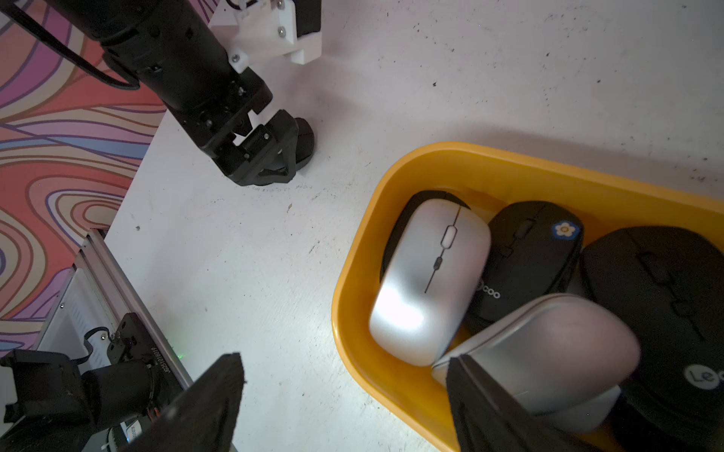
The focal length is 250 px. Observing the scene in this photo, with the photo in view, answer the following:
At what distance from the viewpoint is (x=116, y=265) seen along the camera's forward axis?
1.385 ft

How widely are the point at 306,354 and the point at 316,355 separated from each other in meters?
0.011

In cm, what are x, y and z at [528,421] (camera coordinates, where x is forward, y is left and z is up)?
(6.5, -4.6, -4.7)

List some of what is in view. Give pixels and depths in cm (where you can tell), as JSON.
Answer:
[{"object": "larger black mouse", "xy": [666, 305]}, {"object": "flat silver mouse", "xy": [427, 281], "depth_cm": 16.7}, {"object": "tilted silver mouse", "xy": [548, 352], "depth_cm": 13.2}, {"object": "flower sticker", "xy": [565, 230], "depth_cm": 15.5}]

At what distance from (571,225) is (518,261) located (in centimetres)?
3.6

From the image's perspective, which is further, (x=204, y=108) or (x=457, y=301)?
(x=204, y=108)

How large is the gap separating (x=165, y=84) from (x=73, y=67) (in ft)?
1.207

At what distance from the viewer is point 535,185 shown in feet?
0.531

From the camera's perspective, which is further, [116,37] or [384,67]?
[384,67]

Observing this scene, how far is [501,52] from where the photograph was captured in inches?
9.11

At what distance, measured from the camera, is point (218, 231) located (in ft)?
1.105

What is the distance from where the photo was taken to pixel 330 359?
0.248 metres

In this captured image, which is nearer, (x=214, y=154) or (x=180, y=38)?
(x=180, y=38)

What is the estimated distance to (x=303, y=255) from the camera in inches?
10.95

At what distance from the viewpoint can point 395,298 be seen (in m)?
0.173

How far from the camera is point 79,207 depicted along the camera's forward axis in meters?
0.442

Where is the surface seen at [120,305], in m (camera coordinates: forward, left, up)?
(0.391, 0.354, -0.115)

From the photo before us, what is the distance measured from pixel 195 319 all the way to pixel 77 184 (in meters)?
0.331
